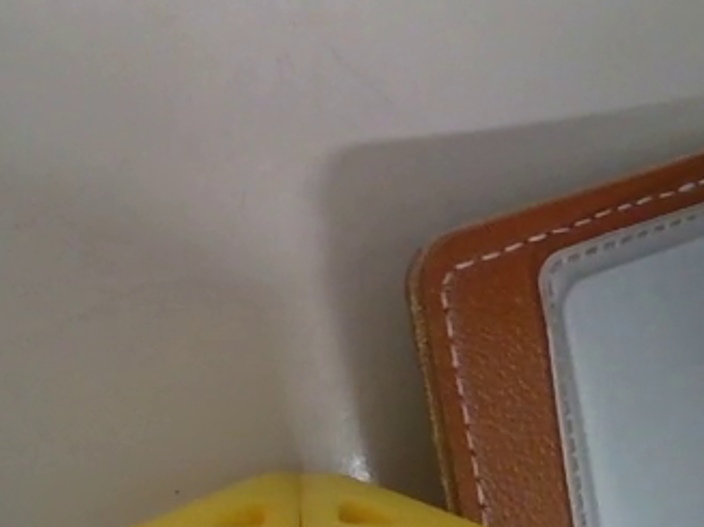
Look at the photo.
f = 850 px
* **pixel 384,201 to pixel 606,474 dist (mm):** 38
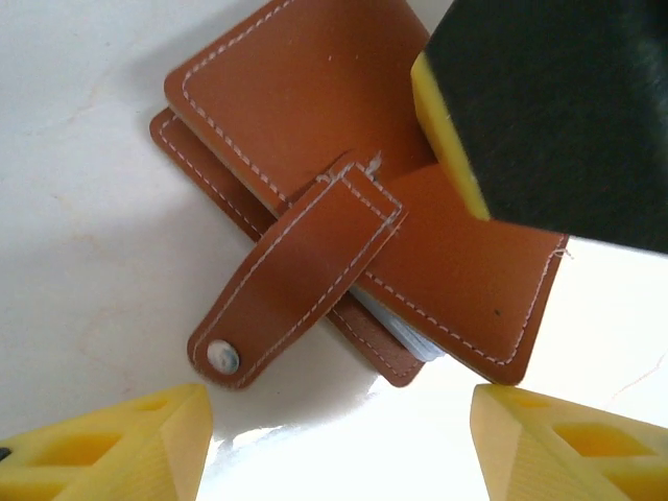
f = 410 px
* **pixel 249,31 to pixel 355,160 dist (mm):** 40
